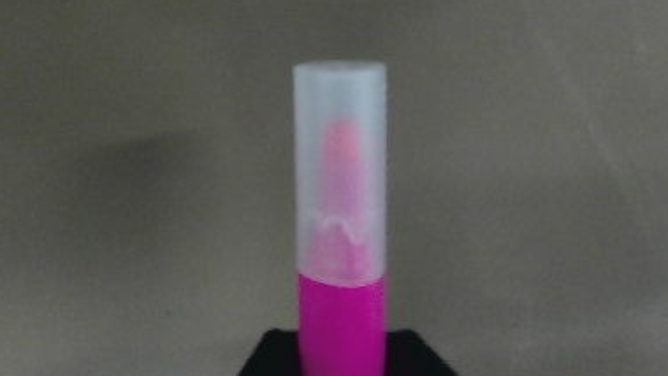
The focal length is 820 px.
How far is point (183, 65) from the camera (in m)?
0.18
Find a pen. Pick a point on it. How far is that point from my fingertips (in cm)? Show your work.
Where the fingertips would meet: at (338, 372), depth ≈ 16.0 cm
Pen: at (338, 95), depth ≈ 13.5 cm
Forward = object depth − fingertip depth = 13.5 − 16.0 = -2.5 cm
Right of the fingertips ≈ -0.2 cm
Down from the fingertips ≈ -5.5 cm
Straight-line distance = √(forward² + right² + down²) = √((-2.5)² + (-0.2)² + (-5.5)²) = 6.0 cm
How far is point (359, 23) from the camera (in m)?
0.18
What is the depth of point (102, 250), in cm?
18.7
